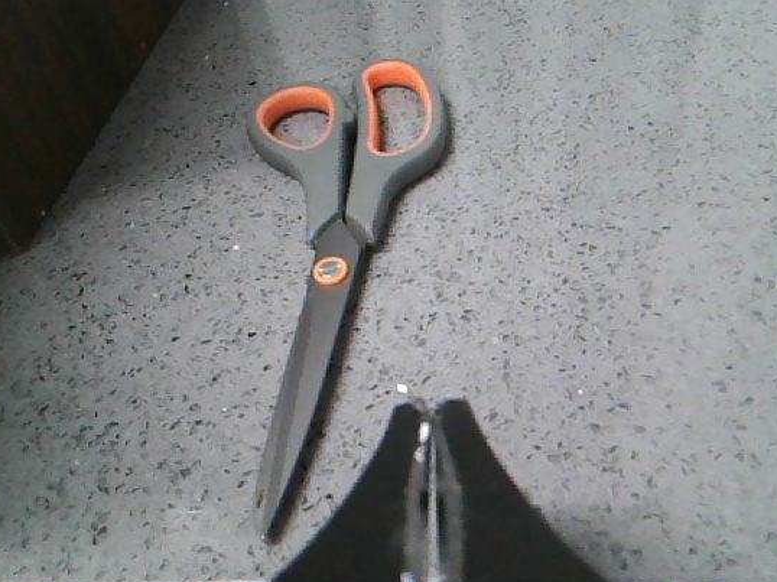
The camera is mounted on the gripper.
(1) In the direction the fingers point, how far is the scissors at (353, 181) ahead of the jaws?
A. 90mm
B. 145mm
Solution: B
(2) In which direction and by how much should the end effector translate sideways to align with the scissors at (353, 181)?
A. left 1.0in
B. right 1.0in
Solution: A
